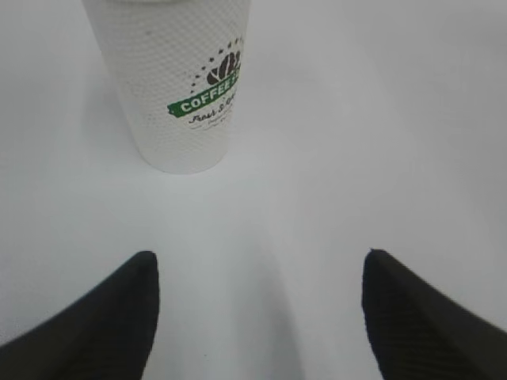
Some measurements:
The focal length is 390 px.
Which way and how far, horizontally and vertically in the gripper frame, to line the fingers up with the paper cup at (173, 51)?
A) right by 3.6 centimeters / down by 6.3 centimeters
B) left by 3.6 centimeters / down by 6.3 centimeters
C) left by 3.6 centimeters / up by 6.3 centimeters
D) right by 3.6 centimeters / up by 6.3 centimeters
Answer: C) left by 3.6 centimeters / up by 6.3 centimeters
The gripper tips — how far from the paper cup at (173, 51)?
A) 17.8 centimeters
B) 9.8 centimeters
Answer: B) 9.8 centimeters
